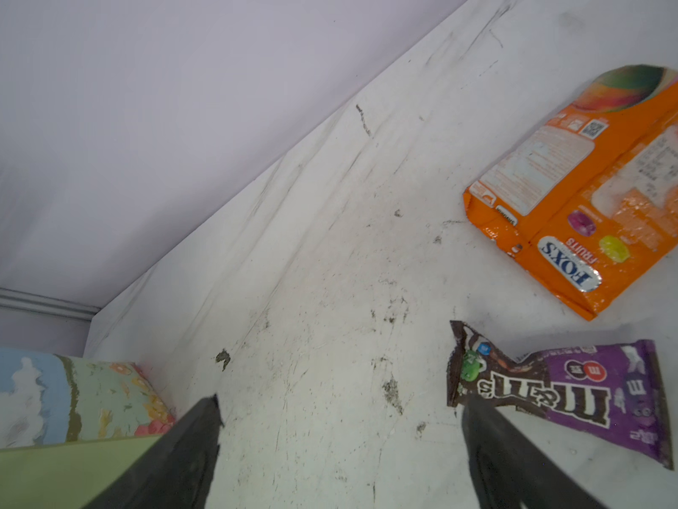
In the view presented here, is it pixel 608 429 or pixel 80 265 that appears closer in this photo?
pixel 608 429

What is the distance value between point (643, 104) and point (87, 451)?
0.59 m

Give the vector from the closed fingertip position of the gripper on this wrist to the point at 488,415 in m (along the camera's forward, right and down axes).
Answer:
(-0.015, 0.043, -0.006)

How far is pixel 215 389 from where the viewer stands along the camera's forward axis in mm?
393

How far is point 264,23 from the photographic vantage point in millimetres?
359

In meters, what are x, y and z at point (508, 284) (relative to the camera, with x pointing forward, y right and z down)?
(0.238, 0.140, 0.023)

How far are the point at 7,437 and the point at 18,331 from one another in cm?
55.4

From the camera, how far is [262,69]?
40.1 cm

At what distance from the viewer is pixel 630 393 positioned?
168 millimetres

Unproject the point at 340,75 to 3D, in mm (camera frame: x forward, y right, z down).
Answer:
(432, 1, -258)

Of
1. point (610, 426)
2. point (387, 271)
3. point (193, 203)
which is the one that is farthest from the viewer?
point (193, 203)

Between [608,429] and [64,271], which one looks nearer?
[608,429]

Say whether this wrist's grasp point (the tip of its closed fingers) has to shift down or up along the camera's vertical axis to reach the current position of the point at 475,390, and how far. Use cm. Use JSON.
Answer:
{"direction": "down", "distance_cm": 4.0}

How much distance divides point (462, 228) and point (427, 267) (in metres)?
0.05

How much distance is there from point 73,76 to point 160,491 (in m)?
0.50

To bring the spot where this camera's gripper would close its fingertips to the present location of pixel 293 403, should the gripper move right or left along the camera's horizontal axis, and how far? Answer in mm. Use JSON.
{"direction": "left", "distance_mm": 49}

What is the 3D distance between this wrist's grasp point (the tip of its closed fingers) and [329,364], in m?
0.22

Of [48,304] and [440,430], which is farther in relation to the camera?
[48,304]

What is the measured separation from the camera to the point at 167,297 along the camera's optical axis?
55.5cm

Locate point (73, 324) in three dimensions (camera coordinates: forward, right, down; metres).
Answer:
(0.744, -0.693, 0.171)

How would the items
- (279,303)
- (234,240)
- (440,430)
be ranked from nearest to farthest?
(440,430)
(279,303)
(234,240)

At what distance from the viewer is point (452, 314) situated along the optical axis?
0.25 m

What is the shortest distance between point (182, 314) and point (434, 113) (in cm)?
49.3

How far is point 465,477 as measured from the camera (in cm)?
21.4

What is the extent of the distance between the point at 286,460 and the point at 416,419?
0.486 ft

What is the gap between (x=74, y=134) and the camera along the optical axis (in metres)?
0.42

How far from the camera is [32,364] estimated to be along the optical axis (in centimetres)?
34.3
